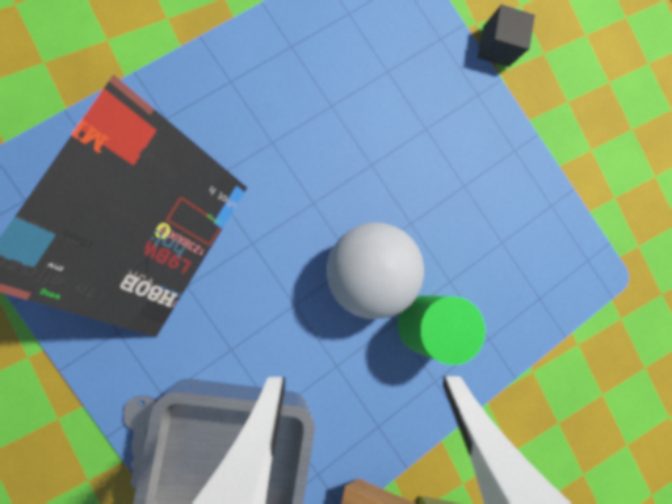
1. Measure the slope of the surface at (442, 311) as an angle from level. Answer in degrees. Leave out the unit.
0
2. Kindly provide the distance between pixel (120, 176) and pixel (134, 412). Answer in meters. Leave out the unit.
0.137
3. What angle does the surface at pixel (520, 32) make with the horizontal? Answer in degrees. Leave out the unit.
0
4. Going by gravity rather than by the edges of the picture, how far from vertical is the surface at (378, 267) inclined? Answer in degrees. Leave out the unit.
80
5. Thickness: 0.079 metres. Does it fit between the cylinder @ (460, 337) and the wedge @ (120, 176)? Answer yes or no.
yes
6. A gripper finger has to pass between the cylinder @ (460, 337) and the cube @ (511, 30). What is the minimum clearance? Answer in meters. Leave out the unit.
0.172
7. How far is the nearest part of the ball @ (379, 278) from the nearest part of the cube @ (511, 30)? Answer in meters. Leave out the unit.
0.145
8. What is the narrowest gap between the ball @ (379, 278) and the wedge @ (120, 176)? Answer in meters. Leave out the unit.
0.068
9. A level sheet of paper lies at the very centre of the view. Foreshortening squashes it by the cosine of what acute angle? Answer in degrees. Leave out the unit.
10
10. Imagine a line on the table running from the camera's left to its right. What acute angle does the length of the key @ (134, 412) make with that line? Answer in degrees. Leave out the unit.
87
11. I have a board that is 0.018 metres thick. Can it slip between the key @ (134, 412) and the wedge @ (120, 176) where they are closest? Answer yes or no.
yes
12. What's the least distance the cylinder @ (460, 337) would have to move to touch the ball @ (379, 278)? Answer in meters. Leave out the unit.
0.006
